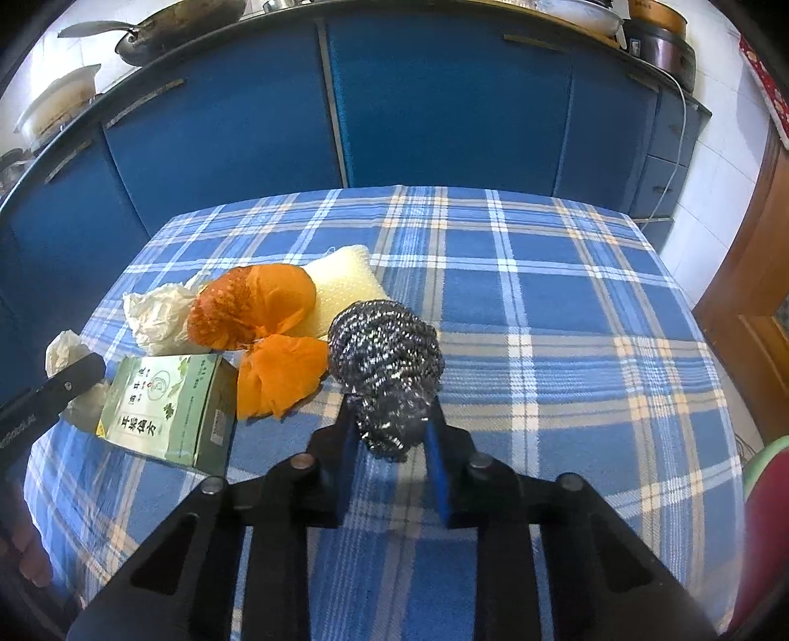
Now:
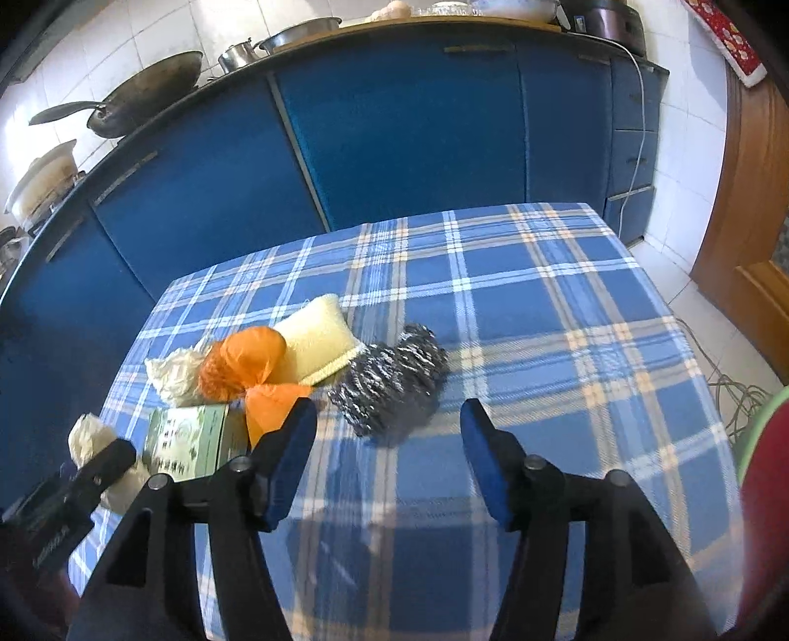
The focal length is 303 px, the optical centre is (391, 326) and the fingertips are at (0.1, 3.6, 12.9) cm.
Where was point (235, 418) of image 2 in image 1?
[225, 374]
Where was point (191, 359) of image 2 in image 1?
[178, 297]
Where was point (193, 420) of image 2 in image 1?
[172, 371]
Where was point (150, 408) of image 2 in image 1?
[124, 351]
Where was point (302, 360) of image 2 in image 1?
[323, 314]
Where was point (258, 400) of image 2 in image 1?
[273, 354]
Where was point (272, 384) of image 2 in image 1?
[295, 337]
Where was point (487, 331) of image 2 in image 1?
[535, 320]
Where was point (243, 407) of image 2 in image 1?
[238, 362]
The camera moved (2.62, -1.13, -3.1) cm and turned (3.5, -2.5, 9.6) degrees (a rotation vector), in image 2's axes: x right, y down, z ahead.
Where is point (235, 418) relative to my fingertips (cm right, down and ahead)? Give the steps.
Match in image 1: (225, 374)
Lens distortion: too large to triangulate
Estimated depth: about 15.8 cm
Right of the camera: about -9.3 cm
Down from the camera: about 5.5 cm
From the fingertips = (right, down, depth) - fingertips = (-9.3, 5.5, 15.8) - (0.1, 3.6, 12.9) = (-9.4, 1.9, 2.9) cm
Between the fingers? no
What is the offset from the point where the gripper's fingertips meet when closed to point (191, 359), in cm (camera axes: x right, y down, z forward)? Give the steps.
Match in image 1: (178, 297)
Lens distortion: too large to triangulate
Estimated depth: about 16.5 cm
Right of the camera: about -12.9 cm
Down from the camera: about 2.2 cm
From the fingertips = (right, down, depth) - fingertips = (-12.9, 2.2, 16.5) - (0.1, 3.6, 12.9) = (-13.0, -1.4, 3.6) cm
Between the fingers? no
